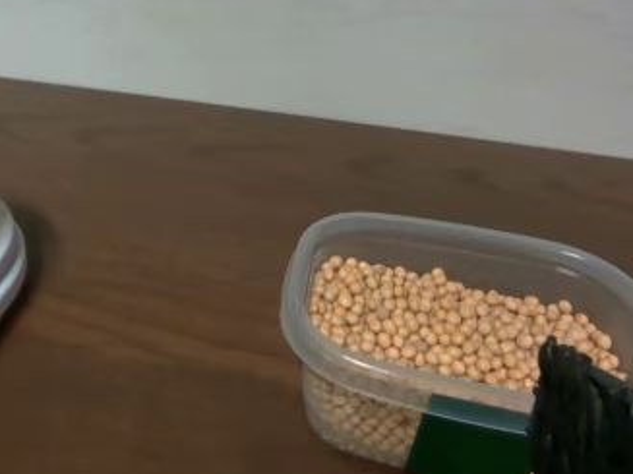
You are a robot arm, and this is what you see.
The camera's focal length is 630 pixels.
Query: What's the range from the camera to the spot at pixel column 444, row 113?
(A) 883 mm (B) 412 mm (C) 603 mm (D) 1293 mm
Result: C
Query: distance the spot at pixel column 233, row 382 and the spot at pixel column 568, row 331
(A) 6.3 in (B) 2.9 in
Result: A
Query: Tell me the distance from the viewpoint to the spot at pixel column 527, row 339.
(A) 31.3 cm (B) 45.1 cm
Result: A
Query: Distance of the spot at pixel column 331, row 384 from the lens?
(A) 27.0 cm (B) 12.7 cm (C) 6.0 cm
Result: A
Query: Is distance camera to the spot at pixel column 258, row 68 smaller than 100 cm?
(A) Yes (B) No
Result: A
